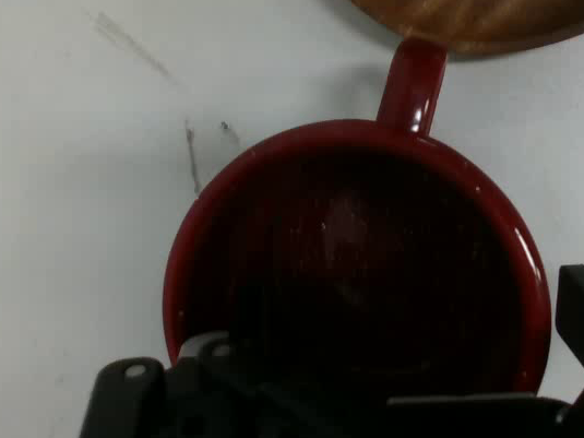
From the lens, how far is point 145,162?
0.793ft

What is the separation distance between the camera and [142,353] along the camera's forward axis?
0.248 meters

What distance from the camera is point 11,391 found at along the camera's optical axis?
26.0cm

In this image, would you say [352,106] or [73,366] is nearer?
[352,106]

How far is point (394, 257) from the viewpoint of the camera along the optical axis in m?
0.220

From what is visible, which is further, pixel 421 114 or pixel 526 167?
pixel 526 167

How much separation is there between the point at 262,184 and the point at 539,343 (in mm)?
82

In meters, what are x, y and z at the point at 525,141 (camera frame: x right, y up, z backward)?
(0.078, 0.026, -0.221)

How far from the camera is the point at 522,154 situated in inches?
8.73

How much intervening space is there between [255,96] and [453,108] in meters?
0.068

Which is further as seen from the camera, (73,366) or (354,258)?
(73,366)

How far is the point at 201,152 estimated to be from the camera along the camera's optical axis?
237 mm

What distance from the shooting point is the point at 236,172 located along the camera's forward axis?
164 millimetres

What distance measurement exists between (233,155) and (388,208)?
61mm

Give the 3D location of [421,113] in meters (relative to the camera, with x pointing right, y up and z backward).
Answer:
(0.034, 0.028, -0.172)

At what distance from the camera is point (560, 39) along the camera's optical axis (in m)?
0.207

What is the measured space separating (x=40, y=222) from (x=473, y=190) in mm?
169
